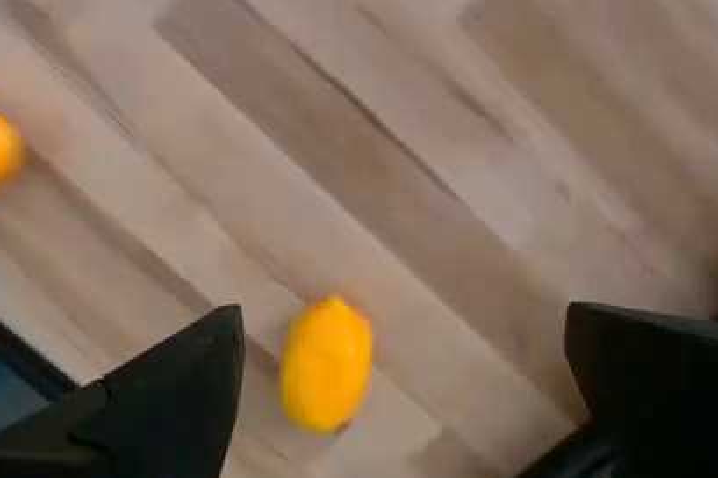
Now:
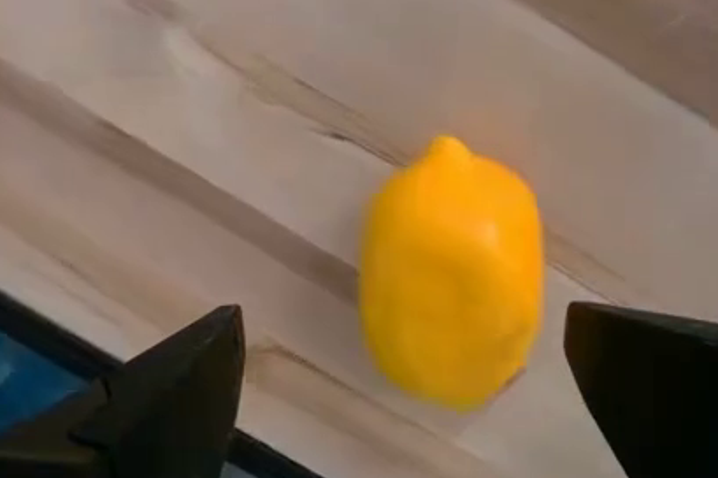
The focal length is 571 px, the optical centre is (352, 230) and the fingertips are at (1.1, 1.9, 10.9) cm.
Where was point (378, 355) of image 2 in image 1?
[286, 400]
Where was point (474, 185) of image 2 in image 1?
[347, 324]
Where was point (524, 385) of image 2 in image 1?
[349, 433]
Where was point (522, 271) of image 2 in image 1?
[361, 365]
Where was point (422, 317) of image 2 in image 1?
[314, 381]
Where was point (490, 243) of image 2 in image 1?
[350, 353]
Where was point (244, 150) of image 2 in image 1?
[225, 279]
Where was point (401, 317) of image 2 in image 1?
[303, 380]
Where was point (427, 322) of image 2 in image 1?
[316, 384]
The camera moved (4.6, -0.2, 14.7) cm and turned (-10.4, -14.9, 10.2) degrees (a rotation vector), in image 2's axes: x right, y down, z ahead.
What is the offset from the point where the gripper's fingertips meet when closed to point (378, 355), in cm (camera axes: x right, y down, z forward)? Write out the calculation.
Match in image 1: (286, 400)
Lens distortion: small
Without the rotation = (286, 400) rotated by (10.4, 14.9, -10.2) degrees = (456, 288)
Parallax in x = 456 - 378 = 78 px
Pixels from centre = 456 - 352 = 104 px
Depth = (focal length · move right - pixels from centre · move ahead) / parallax = (571 · 4.6 - 104 · 14.7) / 78 = (2626.6 - 1528.8) / 78 = 1097.8 / 78 = 14.1 cm
Right of the camera = (x - centre x) · depth / focal length = (378 - 352) · 14.1 / 571 = 0.6 cm
Down from the camera = (y - centre y) · depth / focal length = (355 - 230) · 14.1 / 571 = 3.1 cm
Offset = (right, down, depth) - fingertips = (0.6, 3.1, 14.1) - (1.1, 1.9, 10.9) = (-0.5, 1.2, 3.2) cm
Would closing now pinch that exact spot? no
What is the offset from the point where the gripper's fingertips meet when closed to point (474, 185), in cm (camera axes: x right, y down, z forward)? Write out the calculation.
Match in image 1: (347, 324)
Lens distortion: small
Without the rotation = (347, 324) rotated by (10.4, 14.9, -10.2) degrees = (505, 207)
Parallax in x = 505 - 474 = 31 px
Pixels from centre = 505 - 352 = 153 px
Depth = (focal length · move right - pixels from centre · move ahead) / parallax = (571 · 4.6 - 153 · 14.7) / 31 = (2626.6 - 2249.1) / 31 = 377.5 / 31 = 12.2 cm
Right of the camera = (x - centre x) · depth / focal length = (474 - 352) · 12.2 / 571 = 2.6 cm
Down from the camera = (y - centre y) · depth / focal length = (185 - 230) · 12.2 / 571 = -1.0 cm
Offset = (right, down, depth) - fingertips = (2.6, -1.0, 12.2) - (1.1, 1.9, 10.9) = (1.5, -2.9, 1.3) cm
Would closing now pinch that exact spot? no
